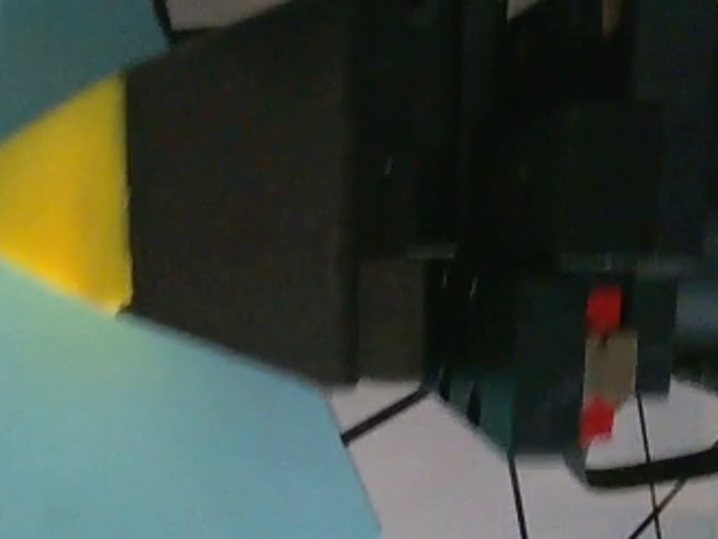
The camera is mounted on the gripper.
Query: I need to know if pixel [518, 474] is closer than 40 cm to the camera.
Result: Yep.
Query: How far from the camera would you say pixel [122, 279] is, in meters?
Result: 0.124 m.
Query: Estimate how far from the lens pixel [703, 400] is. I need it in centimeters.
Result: 41.1 cm.
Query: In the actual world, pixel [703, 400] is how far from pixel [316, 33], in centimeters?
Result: 34.5 cm.
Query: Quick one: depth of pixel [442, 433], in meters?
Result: 0.250 m.
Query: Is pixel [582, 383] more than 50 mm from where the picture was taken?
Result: Yep.
